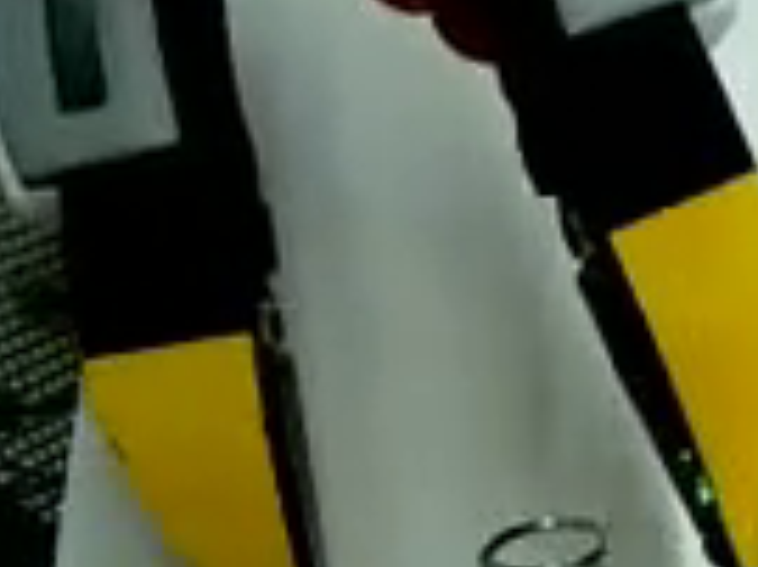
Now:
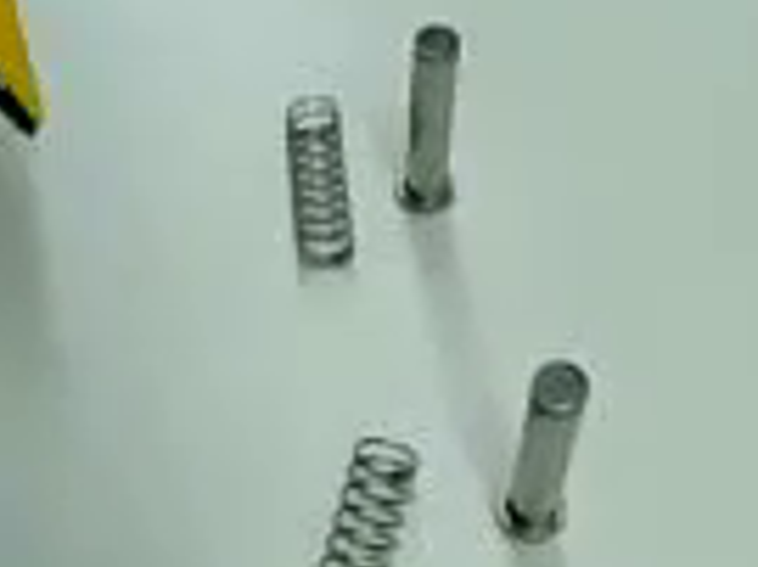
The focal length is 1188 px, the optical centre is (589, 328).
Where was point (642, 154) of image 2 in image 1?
out of view
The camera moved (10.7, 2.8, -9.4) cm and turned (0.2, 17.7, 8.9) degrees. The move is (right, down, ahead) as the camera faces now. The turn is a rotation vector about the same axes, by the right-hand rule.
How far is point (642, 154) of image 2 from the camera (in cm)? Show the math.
Match in image 1: out of view, so can't triangulate
Depth ≈ 34.8 cm
